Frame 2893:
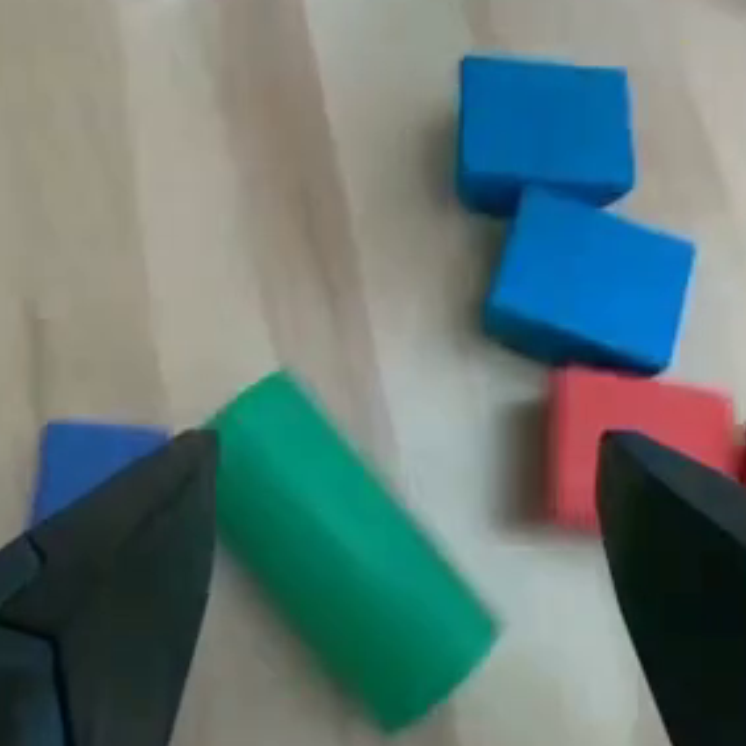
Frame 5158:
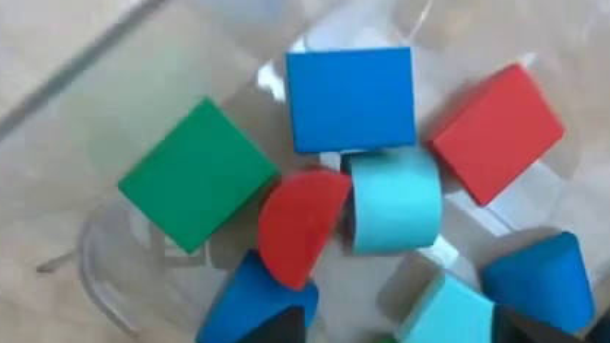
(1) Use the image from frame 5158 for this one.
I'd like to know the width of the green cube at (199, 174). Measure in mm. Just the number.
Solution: 38
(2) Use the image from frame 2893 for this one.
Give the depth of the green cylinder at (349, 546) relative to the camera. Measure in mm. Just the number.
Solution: 148
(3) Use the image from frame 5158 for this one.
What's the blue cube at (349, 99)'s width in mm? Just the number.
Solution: 39
